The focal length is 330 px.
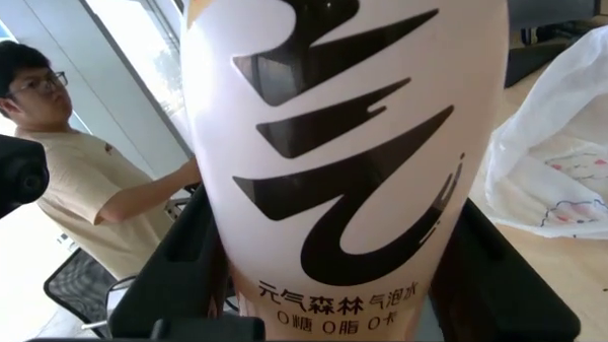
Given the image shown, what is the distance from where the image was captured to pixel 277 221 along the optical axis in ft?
0.222

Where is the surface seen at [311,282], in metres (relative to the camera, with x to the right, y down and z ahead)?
(0.002, 0.025, 0.074)

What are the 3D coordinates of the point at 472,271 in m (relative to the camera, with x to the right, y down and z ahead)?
(0.040, 0.024, 0.078)

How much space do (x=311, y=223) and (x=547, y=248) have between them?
433 mm

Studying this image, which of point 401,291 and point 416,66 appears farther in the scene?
point 401,291

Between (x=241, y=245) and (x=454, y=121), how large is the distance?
2.03 inches

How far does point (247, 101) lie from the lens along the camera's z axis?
0.057 m

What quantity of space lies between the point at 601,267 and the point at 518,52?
75.2 centimetres

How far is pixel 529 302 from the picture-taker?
70 millimetres

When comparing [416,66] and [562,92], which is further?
[562,92]

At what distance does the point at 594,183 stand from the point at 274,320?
1.703 feet

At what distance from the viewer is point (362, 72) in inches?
2.08

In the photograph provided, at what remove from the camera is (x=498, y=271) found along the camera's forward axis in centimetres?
7.8

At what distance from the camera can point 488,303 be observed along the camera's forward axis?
70mm

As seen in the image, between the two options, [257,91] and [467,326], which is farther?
[467,326]

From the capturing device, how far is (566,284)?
0.343 metres

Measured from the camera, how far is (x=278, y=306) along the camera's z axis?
0.082m
